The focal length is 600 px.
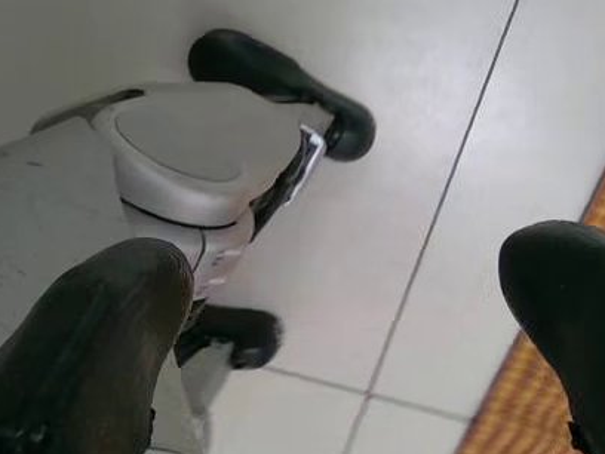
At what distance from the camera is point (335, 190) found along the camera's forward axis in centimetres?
62.7

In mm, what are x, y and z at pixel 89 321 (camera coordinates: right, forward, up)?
(-25, 70, -11)

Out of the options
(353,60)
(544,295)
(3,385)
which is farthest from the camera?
(353,60)

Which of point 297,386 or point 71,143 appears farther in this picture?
point 297,386

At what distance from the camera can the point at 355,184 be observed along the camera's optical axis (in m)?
0.623

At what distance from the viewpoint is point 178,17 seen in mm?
562

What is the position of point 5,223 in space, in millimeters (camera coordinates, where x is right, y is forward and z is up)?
(-83, 168, 1)

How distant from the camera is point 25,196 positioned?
0.185 m

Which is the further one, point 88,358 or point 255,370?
point 255,370

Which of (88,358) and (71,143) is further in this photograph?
(71,143)

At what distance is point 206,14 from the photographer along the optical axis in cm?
55.8

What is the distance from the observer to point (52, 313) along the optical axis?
0.240ft

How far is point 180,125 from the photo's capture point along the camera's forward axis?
0.272 m

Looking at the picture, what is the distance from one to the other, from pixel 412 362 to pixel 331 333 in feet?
0.326

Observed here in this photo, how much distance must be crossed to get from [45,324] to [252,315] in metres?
0.616

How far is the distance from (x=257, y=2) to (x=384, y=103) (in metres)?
0.156

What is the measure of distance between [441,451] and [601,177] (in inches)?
14.68

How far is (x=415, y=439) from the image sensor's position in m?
0.735

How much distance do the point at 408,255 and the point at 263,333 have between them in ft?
0.597

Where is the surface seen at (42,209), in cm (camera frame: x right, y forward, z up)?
(-7.9, 18.1, 0.5)

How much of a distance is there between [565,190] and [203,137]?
45.3 centimetres

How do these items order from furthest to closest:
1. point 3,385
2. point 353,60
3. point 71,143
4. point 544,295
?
point 353,60 > point 71,143 > point 544,295 > point 3,385

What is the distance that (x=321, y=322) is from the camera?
68.6cm
